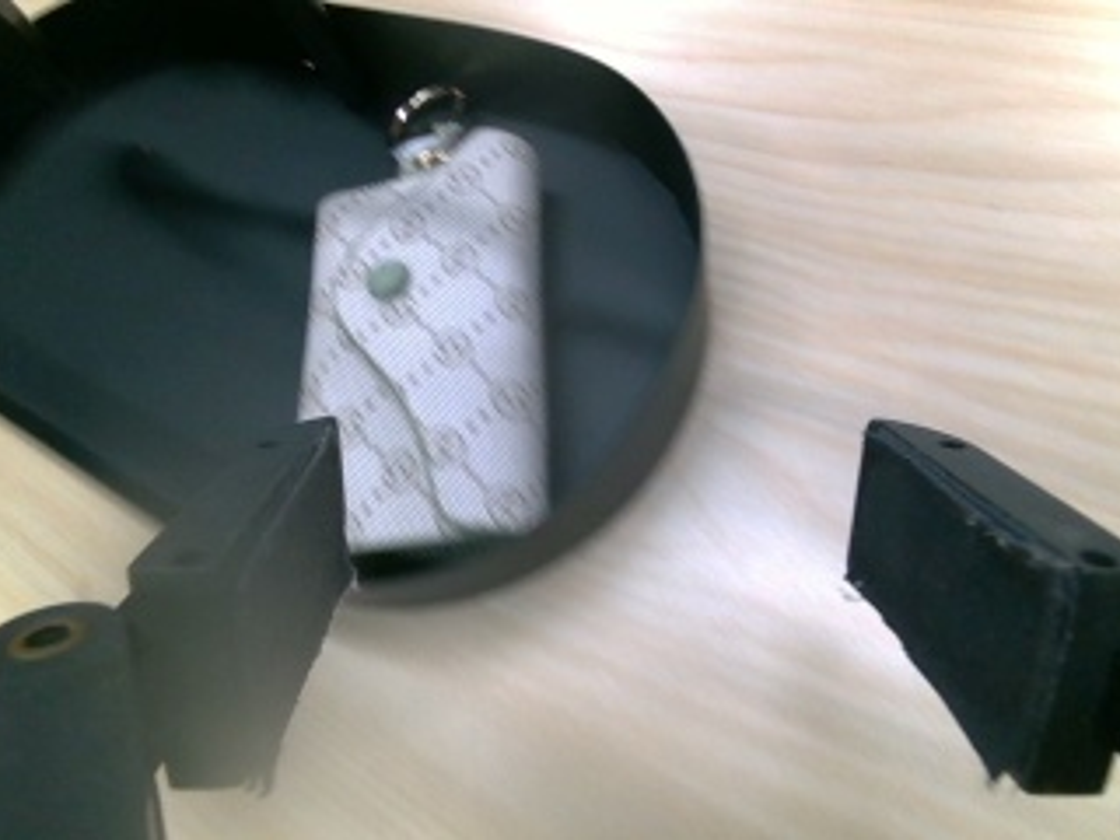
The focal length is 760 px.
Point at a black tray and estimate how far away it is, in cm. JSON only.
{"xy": [85, 278], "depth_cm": 25.7}
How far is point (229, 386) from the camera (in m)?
0.219
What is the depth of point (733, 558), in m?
0.163
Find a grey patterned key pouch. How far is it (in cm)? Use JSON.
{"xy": [425, 306], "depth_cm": 17.8}
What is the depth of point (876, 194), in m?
0.189
